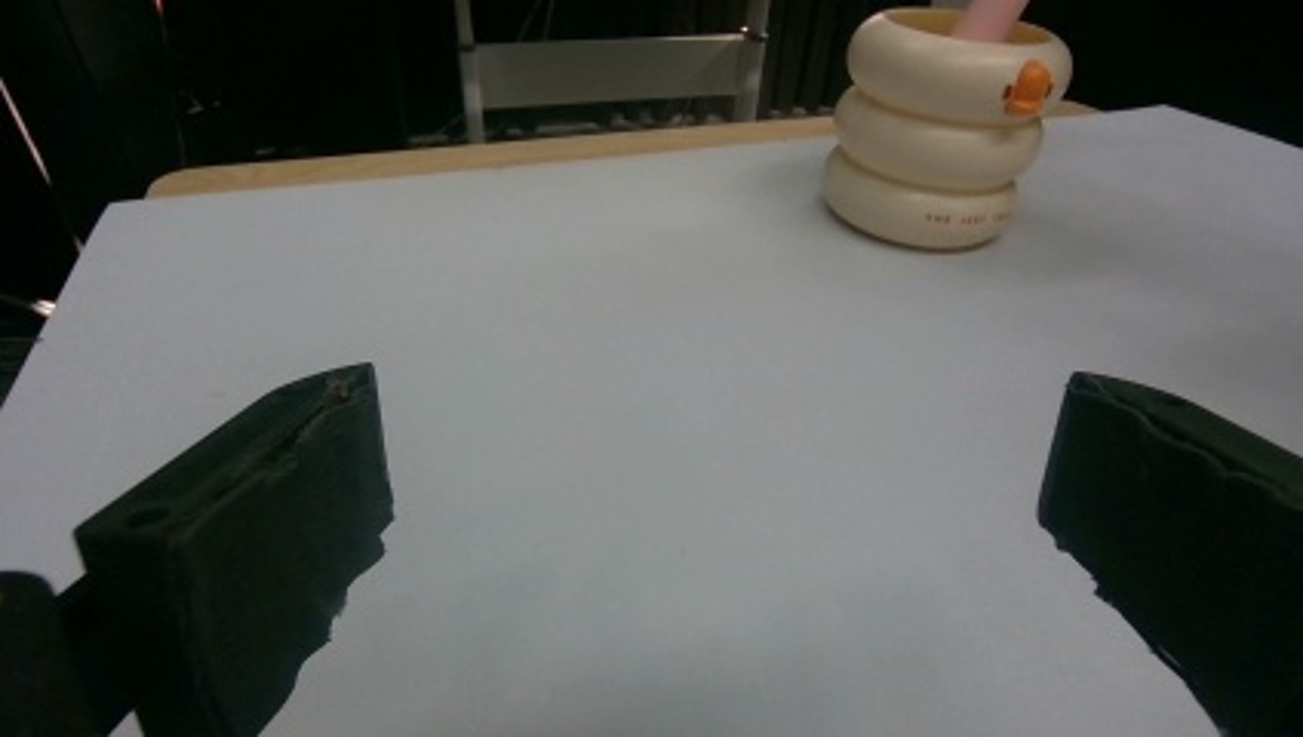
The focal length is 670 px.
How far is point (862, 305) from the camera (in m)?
0.299
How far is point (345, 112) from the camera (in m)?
1.564
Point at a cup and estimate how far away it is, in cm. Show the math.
Position in the image: (941, 105)
Endpoints: (920, 248), (964, 41)
Apparent size = sqrt((964 - 920)^2 + (248 - 41)^2) = 212 px
Actual size: about 9.5 cm
Distance from the camera = focal length * actual size / apparent size = 670 * 9.5 / 212 = 30.0 cm
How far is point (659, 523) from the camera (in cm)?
19.7
